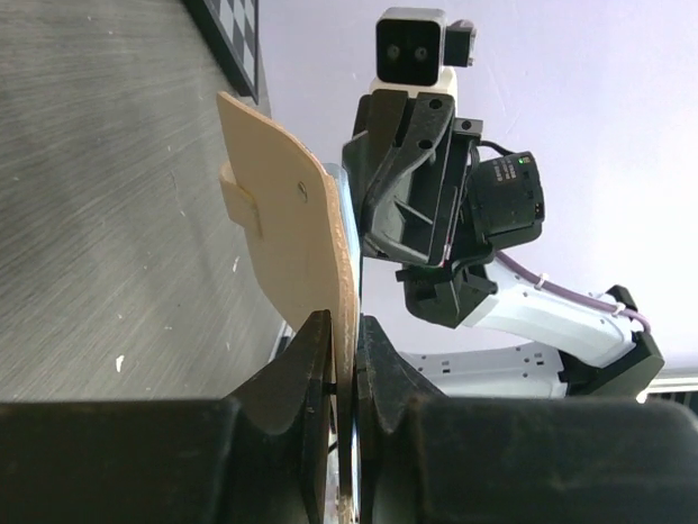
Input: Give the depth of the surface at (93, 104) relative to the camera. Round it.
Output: 0.28 meters or so.
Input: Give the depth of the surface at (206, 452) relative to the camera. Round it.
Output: 0.03 meters or so.
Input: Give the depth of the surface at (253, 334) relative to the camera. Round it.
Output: 0.55 meters or so.
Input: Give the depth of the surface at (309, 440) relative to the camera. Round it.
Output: 0.08 meters or so.
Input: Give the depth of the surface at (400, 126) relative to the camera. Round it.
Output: 0.28 meters or so.
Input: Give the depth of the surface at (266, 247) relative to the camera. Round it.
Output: 0.19 meters or so.
